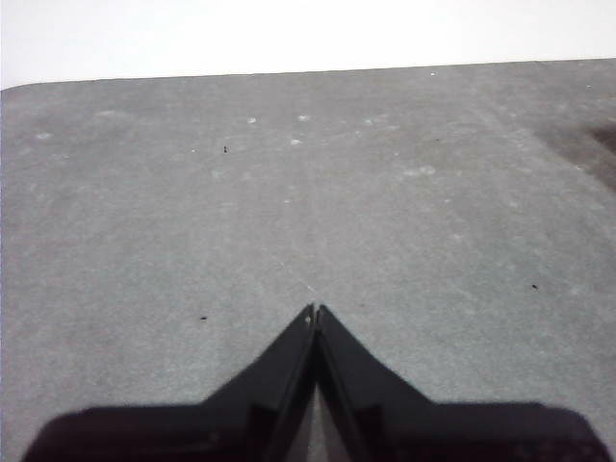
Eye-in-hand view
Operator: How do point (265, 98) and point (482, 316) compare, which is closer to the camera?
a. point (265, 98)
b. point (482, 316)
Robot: b
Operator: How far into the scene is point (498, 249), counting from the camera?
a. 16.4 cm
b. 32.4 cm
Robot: b
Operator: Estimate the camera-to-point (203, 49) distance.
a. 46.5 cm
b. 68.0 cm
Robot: b
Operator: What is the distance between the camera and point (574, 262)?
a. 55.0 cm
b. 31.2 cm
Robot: b
